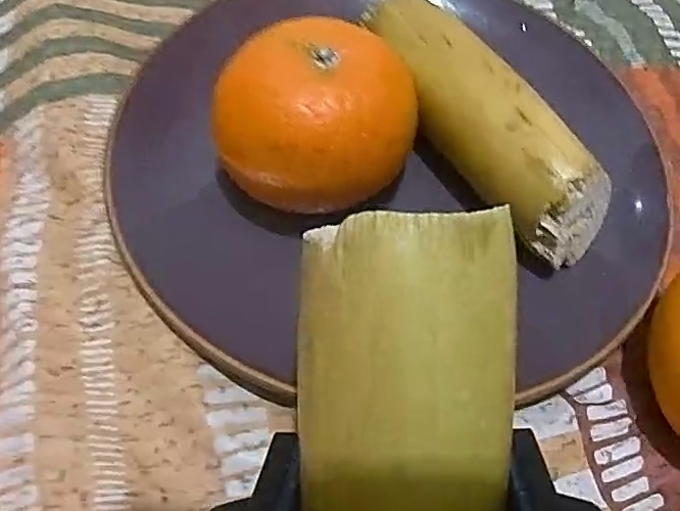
1. Tell me how far into the scene the dark purple plate sits, measured from the camera.
17.6cm
2. What's the large orange located at x=311, y=102's width?
6.1cm
3. how far is it the dark purple plate located at x=214, y=260 to the large orange located at x=311, y=102
5.3cm
4. What's the depth to the large orange located at x=311, y=102?
16.7cm
